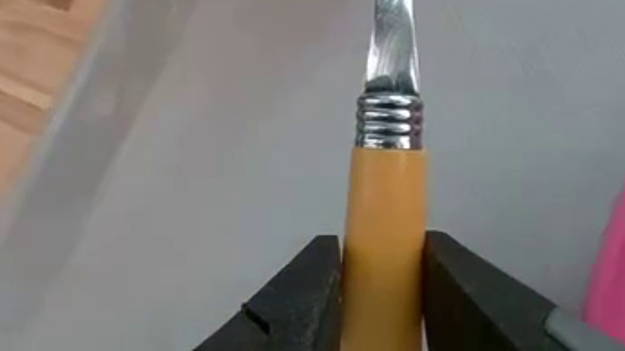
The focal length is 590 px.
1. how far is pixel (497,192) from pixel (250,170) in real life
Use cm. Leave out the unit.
7.5
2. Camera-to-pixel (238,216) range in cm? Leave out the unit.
18.0
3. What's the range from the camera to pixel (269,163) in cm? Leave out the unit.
18.0
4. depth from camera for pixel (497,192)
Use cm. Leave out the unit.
14.6
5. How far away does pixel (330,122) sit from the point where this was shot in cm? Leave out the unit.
17.5
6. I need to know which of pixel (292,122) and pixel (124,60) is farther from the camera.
pixel (124,60)
